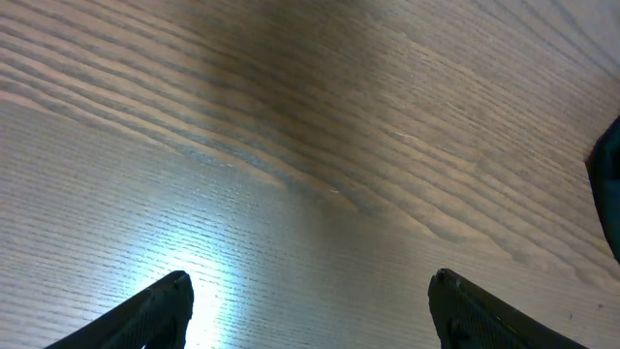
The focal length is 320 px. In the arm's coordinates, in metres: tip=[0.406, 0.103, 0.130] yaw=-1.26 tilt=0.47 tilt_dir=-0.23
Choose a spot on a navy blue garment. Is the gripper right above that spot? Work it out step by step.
Navy blue garment: pixel (604, 161)
Going straight down, the gripper lands at: (262, 210)
Gap right in the image ≈ 0.323 m
Gap up in the image ≈ 0.039 m
Image right, in the arm's axes = (cos(yaw), sin(yaw)) = (cos(-1.26), sin(-1.26)) = (0.306, -0.952)
Image up, in the arm's axes = (-sin(yaw), cos(yaw)) = (0.952, 0.306)
Move = gap right × image right + gap up × image up = 0.323 × (0.306, -0.952) + 0.039 × (0.952, 0.306) = (0.136, -0.296) m
New position = tip + move = (0.406, 0.103) + (0.136, -0.296) = (0.542, -0.193) m
Length of the move = √(0.136² + (-0.296)²) = 0.326 m
Lined up (within 0.02 m)? 0.326 ≥ 0.02, so no
